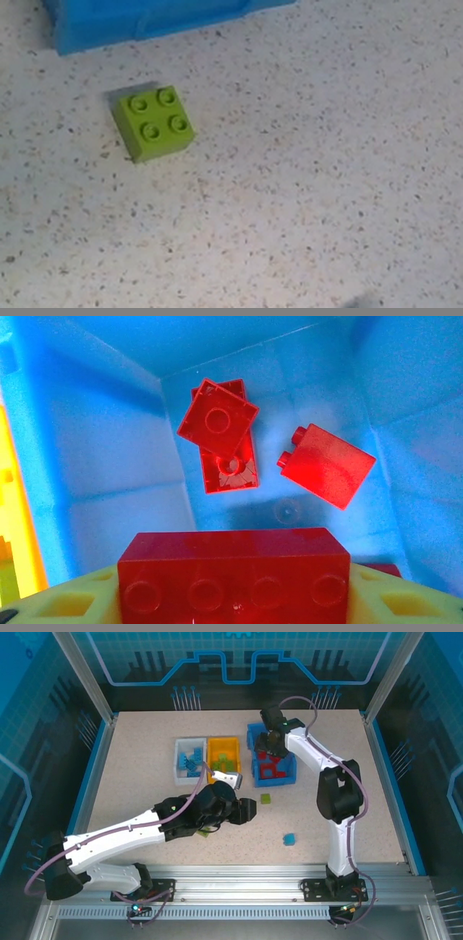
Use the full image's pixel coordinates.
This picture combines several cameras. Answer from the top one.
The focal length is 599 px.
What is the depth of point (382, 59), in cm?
43.3
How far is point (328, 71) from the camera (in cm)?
40.5
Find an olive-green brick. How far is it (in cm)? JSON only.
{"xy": [155, 123], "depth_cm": 31.3}
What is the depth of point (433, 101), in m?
0.445
